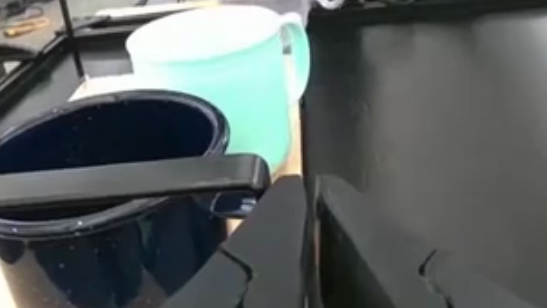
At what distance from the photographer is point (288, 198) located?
92mm

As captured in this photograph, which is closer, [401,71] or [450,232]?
[450,232]

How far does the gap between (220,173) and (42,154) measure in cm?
17.5

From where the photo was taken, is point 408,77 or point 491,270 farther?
point 408,77

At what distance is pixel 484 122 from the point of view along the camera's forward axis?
0.473 meters

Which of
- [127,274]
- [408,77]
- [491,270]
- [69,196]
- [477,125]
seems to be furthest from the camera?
[408,77]

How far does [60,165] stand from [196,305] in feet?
0.712

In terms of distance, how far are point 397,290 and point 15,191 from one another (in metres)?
0.078

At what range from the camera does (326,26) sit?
2.364ft

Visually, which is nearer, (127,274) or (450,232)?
(127,274)

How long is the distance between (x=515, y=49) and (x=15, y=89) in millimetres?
541

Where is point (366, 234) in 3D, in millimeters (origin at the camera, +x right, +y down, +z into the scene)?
(12, 11, 80)

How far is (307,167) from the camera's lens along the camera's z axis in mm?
451

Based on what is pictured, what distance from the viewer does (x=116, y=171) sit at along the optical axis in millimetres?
112

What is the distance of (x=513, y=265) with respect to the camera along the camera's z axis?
1.114 feet

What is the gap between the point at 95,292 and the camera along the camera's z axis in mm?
215

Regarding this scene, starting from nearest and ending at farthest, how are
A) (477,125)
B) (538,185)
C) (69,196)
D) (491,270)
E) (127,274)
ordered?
(69,196)
(127,274)
(491,270)
(538,185)
(477,125)

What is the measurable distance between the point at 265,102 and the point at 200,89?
1.86 inches

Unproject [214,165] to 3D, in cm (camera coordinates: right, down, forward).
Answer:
(-1.1, 0.2, 10.9)

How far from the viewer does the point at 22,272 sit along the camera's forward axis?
21.1 centimetres

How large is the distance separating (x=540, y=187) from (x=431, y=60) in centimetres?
23.0

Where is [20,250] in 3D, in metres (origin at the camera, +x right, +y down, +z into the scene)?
(-0.088, 0.033, 0.204)

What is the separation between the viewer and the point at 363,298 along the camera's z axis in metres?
0.076
